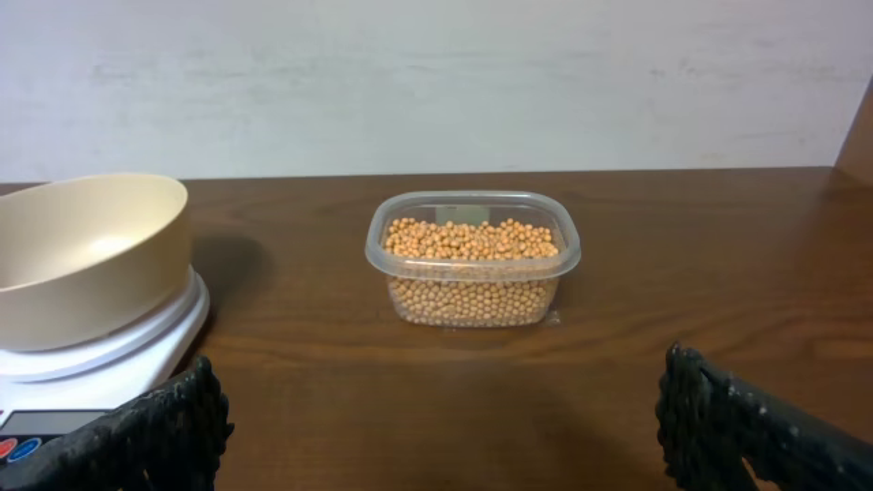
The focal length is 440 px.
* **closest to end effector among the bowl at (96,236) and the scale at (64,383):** The scale
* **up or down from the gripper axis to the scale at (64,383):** Down
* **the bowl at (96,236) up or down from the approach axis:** Down
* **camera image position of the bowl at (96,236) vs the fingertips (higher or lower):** Higher
